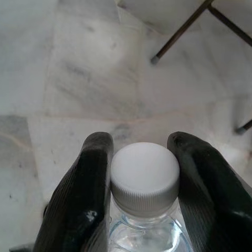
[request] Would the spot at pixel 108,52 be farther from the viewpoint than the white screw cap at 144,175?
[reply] Yes
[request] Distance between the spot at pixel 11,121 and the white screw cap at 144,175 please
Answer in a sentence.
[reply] The direct distance between the spot at pixel 11,121 and the white screw cap at 144,175 works out to 27.0in.
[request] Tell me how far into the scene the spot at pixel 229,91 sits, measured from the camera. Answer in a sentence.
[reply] The range from the camera to the spot at pixel 229,91 is 34.5in.
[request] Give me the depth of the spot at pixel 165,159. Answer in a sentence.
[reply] Seen from the camera, the spot at pixel 165,159 lies at a depth of 3.3in.
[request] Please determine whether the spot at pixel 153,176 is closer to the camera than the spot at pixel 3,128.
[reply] Yes
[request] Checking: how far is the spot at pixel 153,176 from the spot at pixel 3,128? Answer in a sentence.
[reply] The distance from the spot at pixel 153,176 to the spot at pixel 3,128 is 27.2in.
